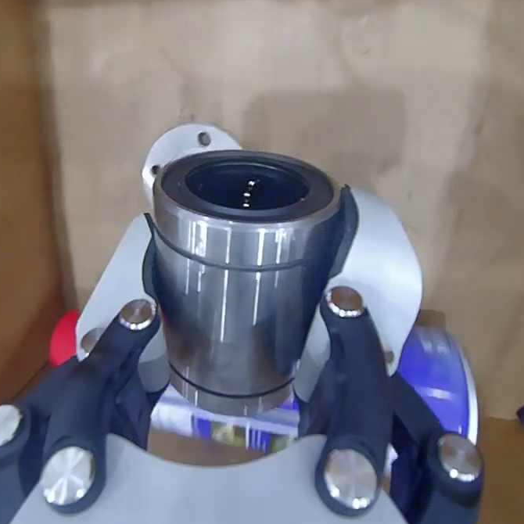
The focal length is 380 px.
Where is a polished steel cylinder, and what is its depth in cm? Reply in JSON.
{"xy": [248, 226], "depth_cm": 8.4}
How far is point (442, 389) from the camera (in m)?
0.141
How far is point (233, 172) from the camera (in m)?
0.119
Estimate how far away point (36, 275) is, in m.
0.212
